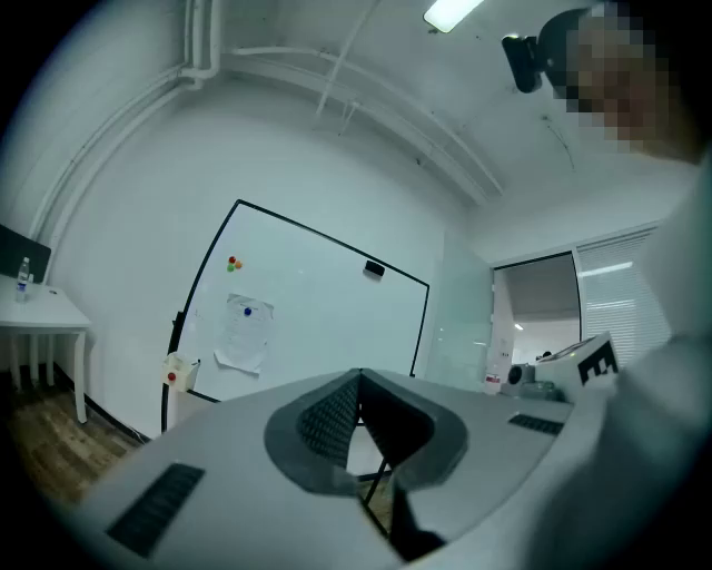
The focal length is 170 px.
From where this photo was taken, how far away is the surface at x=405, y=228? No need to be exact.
149 centimeters
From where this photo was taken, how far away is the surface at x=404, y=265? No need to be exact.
140 centimeters
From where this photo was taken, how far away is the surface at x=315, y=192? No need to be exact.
115 centimeters
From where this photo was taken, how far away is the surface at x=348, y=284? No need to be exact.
82 centimeters
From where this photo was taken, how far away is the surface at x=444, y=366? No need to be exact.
119 centimeters
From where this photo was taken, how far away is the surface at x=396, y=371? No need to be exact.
87 centimeters
